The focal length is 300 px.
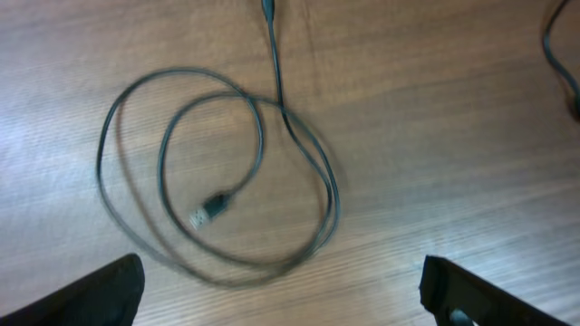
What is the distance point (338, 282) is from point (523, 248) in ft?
0.579

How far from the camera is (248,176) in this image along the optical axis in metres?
0.248

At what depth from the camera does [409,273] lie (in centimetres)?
26.4

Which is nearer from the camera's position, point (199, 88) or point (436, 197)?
point (199, 88)

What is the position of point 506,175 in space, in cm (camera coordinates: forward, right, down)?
(26.4, 19.9, 1.2)

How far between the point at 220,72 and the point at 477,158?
23.6 cm

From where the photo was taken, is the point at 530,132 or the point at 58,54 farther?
the point at 530,132

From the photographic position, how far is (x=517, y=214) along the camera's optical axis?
0.268 metres

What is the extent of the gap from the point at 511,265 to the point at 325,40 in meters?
0.267

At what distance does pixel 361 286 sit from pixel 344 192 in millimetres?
87

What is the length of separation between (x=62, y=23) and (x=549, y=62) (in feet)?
1.351

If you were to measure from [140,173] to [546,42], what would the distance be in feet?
1.212

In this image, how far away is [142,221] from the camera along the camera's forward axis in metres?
0.245

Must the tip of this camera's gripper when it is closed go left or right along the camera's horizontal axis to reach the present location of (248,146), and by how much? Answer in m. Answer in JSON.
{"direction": "left", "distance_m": 0.032}

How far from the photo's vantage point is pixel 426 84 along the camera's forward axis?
25.3 cm

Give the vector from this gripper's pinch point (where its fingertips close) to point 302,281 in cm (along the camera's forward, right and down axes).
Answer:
(16.3, 1.4, 7.0)

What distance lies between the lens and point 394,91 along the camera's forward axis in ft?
0.825

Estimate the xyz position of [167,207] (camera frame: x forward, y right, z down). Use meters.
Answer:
(0.244, -0.100, 0.038)

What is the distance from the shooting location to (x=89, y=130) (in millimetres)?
237

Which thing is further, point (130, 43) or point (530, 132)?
point (530, 132)

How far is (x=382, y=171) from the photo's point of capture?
0.256m

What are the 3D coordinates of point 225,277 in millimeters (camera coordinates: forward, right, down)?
(253, -53, 99)

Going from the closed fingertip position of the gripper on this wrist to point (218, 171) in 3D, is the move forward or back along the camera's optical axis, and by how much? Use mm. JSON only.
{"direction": "forward", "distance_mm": 151}

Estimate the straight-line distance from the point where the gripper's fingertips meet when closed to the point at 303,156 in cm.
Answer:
16.1

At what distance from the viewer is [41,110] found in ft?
0.764
